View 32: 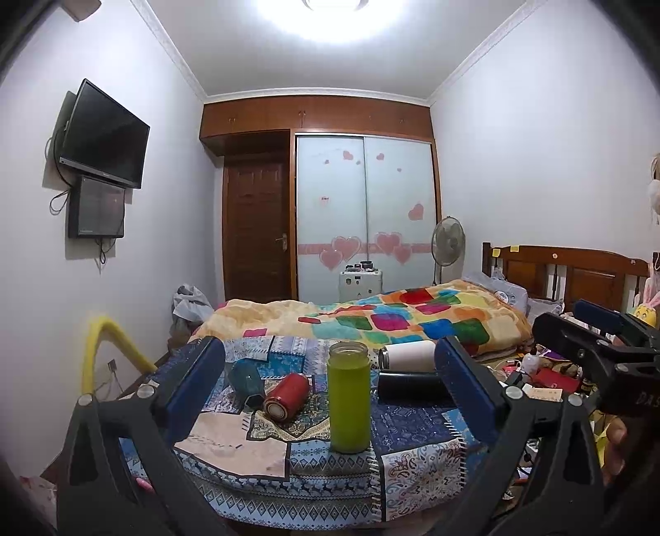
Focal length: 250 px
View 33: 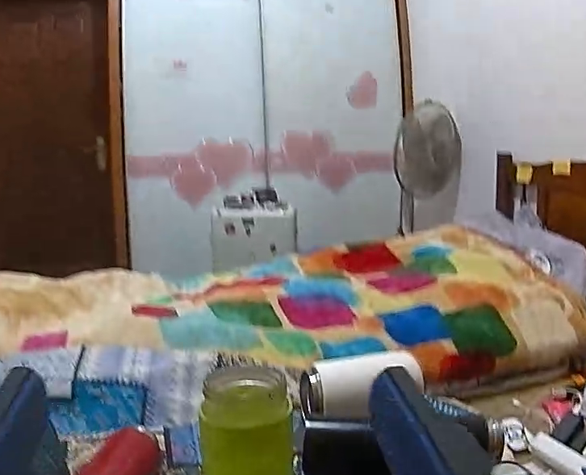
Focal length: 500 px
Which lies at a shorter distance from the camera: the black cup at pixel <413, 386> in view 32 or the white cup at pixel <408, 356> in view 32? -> the black cup
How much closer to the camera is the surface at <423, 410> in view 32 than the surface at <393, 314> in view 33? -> 27.0 in
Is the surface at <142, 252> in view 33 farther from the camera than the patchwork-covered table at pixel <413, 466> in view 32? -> yep
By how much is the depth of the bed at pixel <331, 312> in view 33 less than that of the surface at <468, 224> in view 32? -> 36.5 in
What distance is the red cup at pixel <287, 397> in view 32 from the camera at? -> 16.3 in
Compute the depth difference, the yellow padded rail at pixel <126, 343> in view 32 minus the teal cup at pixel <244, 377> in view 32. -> 23.4 in
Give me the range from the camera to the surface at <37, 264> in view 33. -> 108.1 in
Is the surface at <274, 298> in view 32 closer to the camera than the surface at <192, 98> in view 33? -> nope
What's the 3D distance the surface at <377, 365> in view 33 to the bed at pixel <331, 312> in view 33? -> 20.3 in
